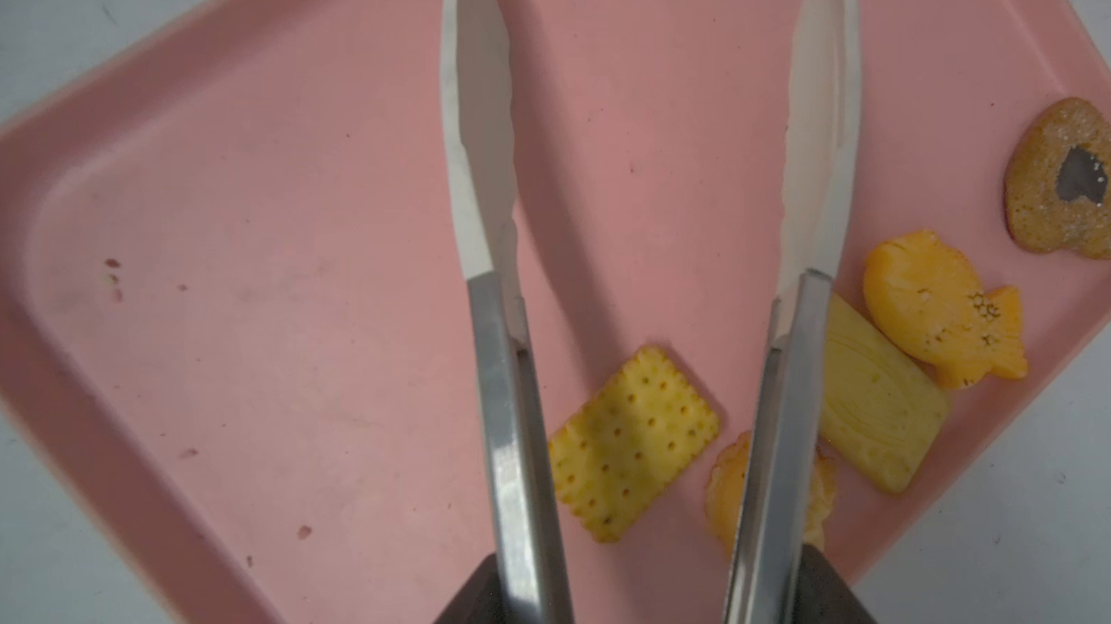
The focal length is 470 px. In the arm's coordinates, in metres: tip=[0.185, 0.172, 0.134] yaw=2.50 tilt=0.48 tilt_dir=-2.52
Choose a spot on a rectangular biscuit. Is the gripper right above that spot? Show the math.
Rectangular biscuit: pixel (875, 404)
Where the gripper would land: (591, 461)
Error right in the image ≈ 0.105 m
Error up in the image ≈ 0.018 m
Image right, in the arm's axes = (cos(yaw), sin(yaw)) = (cos(2.50), sin(2.50)) = (-0.801, 0.598)
Image up, in the arm's axes = (-sin(yaw), cos(yaw)) = (-0.598, -0.801)
Move = error right · image right + error up · image up = 0.105 · (-0.801, 0.598) + 0.018 · (-0.598, -0.801) = (-0.095, 0.048) m
Target = tip + move = (0.185, 0.172) + (-0.095, 0.048) = (0.090, 0.220) m
Length of the move = √((-0.095)² + 0.048²) = 0.106 m
Lined up (within 0.02 m)? 0.106 ≥ 0.02, so no
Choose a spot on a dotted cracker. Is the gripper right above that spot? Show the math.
Dotted cracker: pixel (631, 441)
Where the gripper would land: (591, 461)
Error right in the image ≈ 0.014 m
Error up in the image ≈ 0.007 m
Image right, in the arm's axes = (cos(yaw), sin(yaw)) = (cos(2.50), sin(2.50)) = (-0.801, 0.598)
Image up, in the arm's axes = (-sin(yaw), cos(yaw)) = (-0.598, -0.801)
Move = error right · image right + error up · image up = 0.014 · (-0.801, 0.598) + 0.007 · (-0.598, -0.801) = (-0.015, 0.003) m
Target = tip + move = (0.185, 0.172) + (-0.015, 0.003) = (0.170, 0.175) m
Length of the move = √((-0.015)² + 0.003²) = 0.015 m
Lined up (within 0.02 m)? 0.015 < 0.02, so yes
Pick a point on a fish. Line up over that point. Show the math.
Fish: pixel (940, 304)
Where the gripper would land: (591, 461)
Error right in the image ≈ 0.133 m
Error up in the image ≈ 0.053 m
Image right, in the arm's axes = (cos(yaw), sin(yaw)) = (cos(2.50), sin(2.50)) = (-0.801, 0.598)
Image up, in the arm's axes = (-sin(yaw), cos(yaw)) = (-0.598, -0.801)
Move = error right · image right + error up · image up = 0.133 · (-0.801, 0.598) + 0.053 · (-0.598, -0.801) = (-0.138, 0.037) m
Target = tip + move = (0.185, 0.172) + (-0.138, 0.037) = (0.047, 0.209) m
Length of the move = √((-0.138)² + 0.037²) = 0.143 m
Lined up before moving (within 0.02 m)? 0.143 ≥ 0.02, so no
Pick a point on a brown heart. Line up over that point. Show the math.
Brown heart: pixel (1070, 179)
Where the gripper would land: (591, 461)
Error right in the image ≈ 0.214 m
Error up in the image ≈ 0.106 m
Image right, in the arm's axes = (cos(yaw), sin(yaw)) = (cos(2.50), sin(2.50)) = (-0.801, 0.598)
Image up, in the arm's axes = (-sin(yaw), cos(yaw)) = (-0.598, -0.801)
Move = error right · image right + error up · image up = 0.214 · (-0.801, 0.598) + 0.106 · (-0.598, -0.801) = (-0.235, 0.043) m
Target = tip + move = (0.185, 0.172) + (-0.235, 0.043) = (-0.050, 0.215) m
Length of the move = √((-0.235)² + 0.043²) = 0.239 m
Lined up before moving (within 0.02 m)? 0.239 ≥ 0.02, so no
